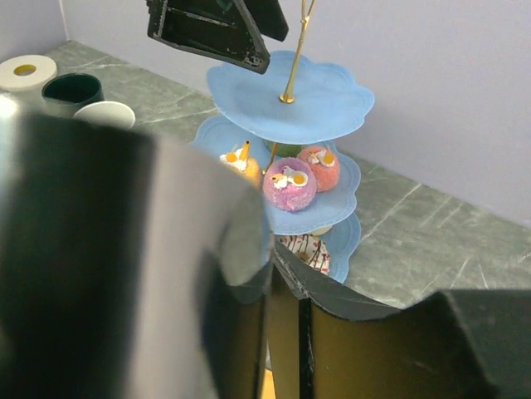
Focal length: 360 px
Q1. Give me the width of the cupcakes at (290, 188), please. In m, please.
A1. About 0.054 metres

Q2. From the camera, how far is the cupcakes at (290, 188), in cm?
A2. About 36.0 centimetres

